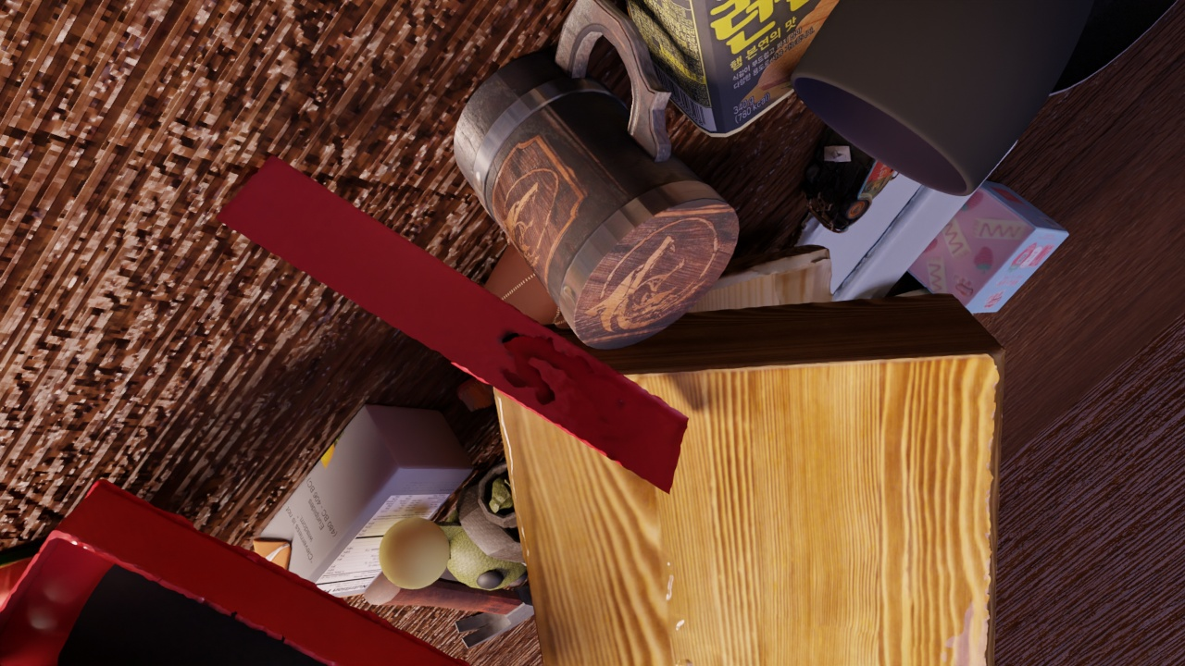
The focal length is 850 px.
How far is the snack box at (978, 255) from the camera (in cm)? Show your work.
Opposite edges: (1016, 192), (930, 292)
Physical size ≈ 11.6 cm
Apparent size = √((1016 - 930)² + (292 - 192)²) = 132 px
Distance = focal length × physical size / apparent size = 850 × 11.6 / 132 = 74.7 cm
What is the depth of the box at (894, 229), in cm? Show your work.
Opposite edges: (830, 264), (970, 195)
Physical size ≈ 12.2 cm
Apparent size = √((970 - 830)² + (264 - 195)²) = 156 px
Distance = focal length × physical size / apparent size = 850 × 12.2 / 156 = 66.5 cm
